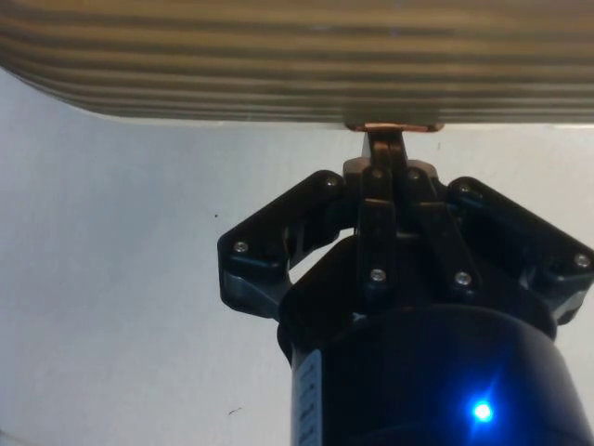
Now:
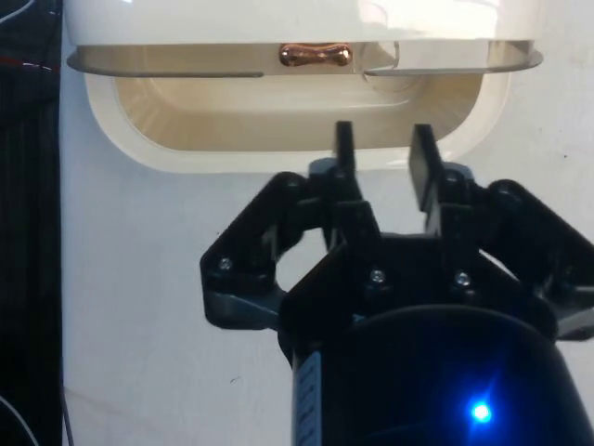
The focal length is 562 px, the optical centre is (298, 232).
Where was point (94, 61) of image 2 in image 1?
out of view
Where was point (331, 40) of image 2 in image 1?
out of view
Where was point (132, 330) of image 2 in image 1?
[86, 344]
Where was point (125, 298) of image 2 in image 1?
[74, 301]
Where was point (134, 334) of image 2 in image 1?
[89, 349]
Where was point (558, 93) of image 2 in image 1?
out of view
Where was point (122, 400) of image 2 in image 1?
[76, 430]
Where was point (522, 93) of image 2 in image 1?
out of view
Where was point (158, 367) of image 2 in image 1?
[125, 392]
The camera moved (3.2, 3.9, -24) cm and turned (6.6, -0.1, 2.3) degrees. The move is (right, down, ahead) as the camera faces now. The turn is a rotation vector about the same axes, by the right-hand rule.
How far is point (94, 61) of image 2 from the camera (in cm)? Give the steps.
Match in image 1: out of view, so can't triangulate
Depth ≈ 34.7 cm
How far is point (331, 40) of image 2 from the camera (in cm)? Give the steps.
Match in image 1: out of view, so can't triangulate
Depth ≈ 33.4 cm
